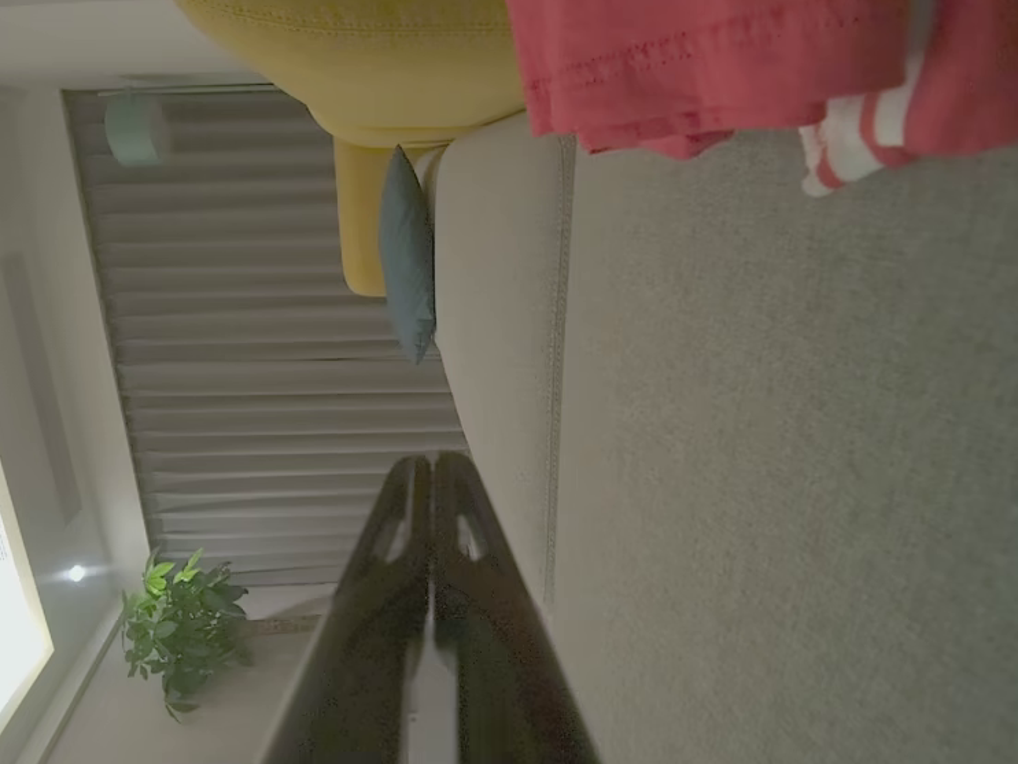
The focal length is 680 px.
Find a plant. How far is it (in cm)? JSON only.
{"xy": [184, 619], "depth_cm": 354.1}
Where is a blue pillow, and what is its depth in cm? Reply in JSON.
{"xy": [404, 221], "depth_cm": 175.7}
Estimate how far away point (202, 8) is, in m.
0.512
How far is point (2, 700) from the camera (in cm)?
317.7
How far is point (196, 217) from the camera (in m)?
3.665
